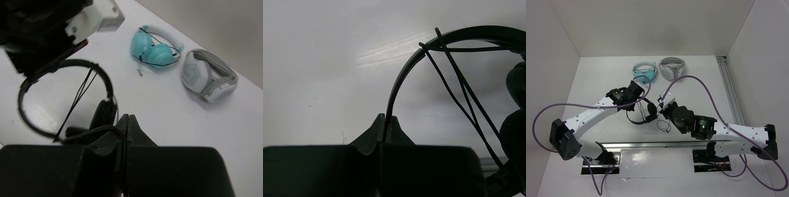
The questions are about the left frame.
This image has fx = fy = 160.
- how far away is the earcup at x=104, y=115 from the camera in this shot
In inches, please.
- Somewhere near 11.4in.
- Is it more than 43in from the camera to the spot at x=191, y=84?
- No.
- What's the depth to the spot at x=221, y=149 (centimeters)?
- Maybe 47.2cm.
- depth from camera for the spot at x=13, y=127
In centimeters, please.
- Approximately 36.4cm.
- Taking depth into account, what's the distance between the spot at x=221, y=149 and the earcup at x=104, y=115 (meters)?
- Close to 0.381m.
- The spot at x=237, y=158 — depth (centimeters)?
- The depth is 47.1cm.
